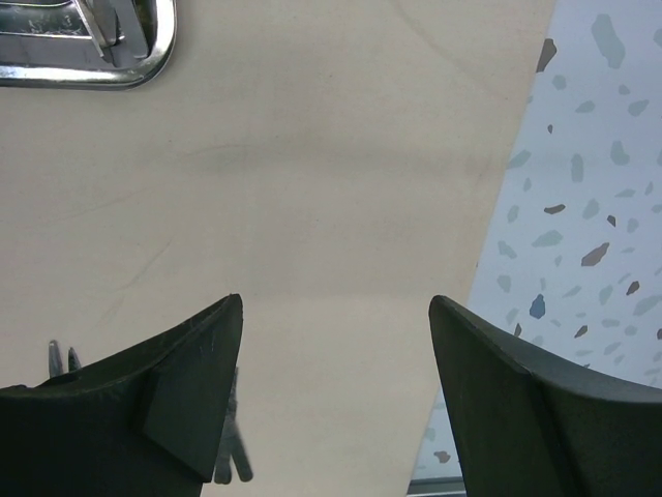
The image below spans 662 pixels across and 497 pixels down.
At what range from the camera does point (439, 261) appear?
27.1 centimetres

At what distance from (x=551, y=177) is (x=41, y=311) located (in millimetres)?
334

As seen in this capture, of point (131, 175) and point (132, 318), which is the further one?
point (132, 318)

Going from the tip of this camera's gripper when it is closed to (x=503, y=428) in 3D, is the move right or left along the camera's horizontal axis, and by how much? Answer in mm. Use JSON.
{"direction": "right", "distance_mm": 35}

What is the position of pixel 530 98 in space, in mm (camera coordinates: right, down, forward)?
(109, -89, 230)

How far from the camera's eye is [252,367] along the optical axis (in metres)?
0.294

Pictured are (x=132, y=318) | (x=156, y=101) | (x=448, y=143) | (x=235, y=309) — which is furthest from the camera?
(x=132, y=318)

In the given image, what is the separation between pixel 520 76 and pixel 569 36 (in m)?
0.031

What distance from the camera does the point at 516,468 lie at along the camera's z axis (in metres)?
0.077

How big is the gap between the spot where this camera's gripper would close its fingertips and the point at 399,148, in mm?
122

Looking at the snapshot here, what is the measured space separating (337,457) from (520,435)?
30.7 centimetres

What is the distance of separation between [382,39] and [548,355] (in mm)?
179

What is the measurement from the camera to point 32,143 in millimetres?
212

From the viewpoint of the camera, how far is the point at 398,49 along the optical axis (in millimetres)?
211

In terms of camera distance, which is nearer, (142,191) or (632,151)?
(142,191)

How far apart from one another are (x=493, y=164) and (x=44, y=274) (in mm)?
280

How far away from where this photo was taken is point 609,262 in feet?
0.946

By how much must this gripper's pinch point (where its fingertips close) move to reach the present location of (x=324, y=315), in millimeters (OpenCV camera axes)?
(-9, 23, 131)

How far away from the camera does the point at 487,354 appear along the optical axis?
9.1cm

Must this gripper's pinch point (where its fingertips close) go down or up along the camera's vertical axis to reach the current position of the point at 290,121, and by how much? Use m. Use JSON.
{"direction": "up", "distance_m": 0.090}

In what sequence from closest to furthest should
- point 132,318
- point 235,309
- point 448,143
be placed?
point 235,309, point 448,143, point 132,318

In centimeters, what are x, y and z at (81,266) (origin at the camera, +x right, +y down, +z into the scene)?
(-15.7, 0.7, 24.5)

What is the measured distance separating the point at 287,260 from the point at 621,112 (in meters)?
0.221

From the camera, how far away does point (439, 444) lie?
0.358 metres

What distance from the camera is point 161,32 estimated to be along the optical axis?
0.193 m

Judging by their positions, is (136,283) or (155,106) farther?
(136,283)

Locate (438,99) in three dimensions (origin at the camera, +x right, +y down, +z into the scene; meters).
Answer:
(0.055, -0.086, 0.224)
